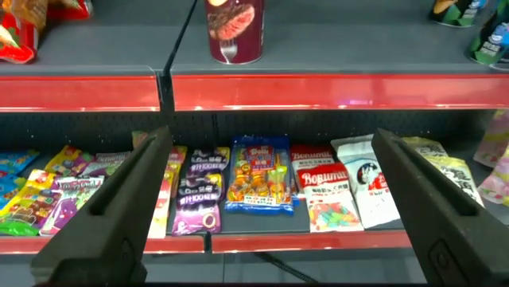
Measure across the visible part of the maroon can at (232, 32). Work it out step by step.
Actual size ≈ 6.1 cm
Edges: (208, 32), (262, 32)
Size in the image = 262 − 208 = 54 px
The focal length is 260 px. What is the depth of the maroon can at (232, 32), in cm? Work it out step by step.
Depth = focal length × actual size ÷ size in the image = 260 × 6.1 ÷ 54 = 29.4 cm
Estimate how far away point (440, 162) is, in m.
0.720
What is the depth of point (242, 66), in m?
0.301
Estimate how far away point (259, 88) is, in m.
0.298
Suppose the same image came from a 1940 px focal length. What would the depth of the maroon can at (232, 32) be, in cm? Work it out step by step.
Depth = focal length × actual size ÷ size in the image = 1940 × 6.1 ÷ 54 = 219.1 cm
